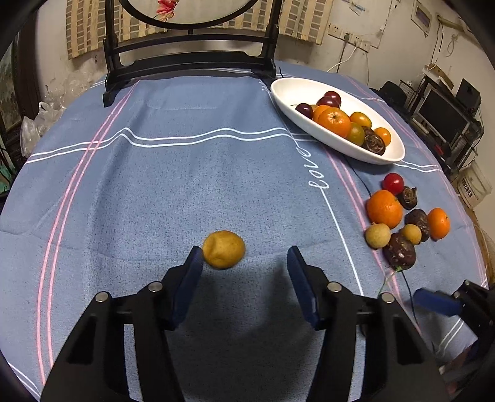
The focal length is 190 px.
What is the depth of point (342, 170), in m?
0.208
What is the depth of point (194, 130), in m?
0.215
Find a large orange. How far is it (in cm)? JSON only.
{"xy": [384, 209], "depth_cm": 14.8}
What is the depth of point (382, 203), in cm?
15.1
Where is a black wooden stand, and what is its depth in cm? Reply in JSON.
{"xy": [189, 62], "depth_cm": 30.4}
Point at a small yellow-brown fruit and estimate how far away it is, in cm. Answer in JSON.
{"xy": [223, 249], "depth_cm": 11.6}
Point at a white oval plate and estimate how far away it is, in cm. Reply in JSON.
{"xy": [288, 90], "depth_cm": 29.7}
